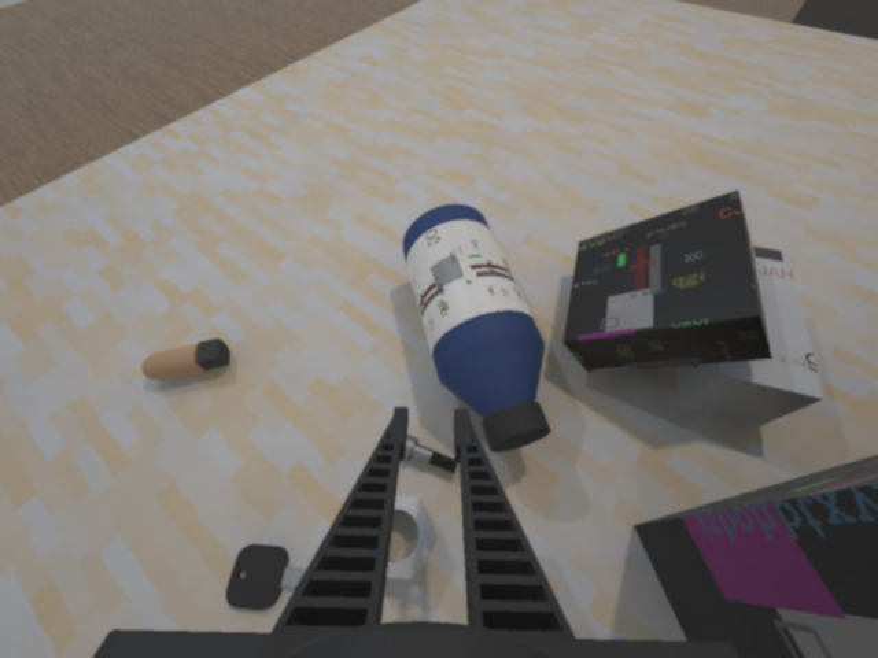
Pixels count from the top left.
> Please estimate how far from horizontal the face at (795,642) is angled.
90 degrees
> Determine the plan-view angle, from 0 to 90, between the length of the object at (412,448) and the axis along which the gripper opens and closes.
21 degrees
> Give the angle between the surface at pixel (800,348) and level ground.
0 degrees
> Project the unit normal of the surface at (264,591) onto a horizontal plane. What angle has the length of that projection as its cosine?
90 degrees
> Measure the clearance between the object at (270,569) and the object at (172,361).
10.3 cm
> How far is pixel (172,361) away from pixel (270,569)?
13.0 cm
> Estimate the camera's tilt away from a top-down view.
32 degrees
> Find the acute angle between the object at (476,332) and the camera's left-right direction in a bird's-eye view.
76 degrees
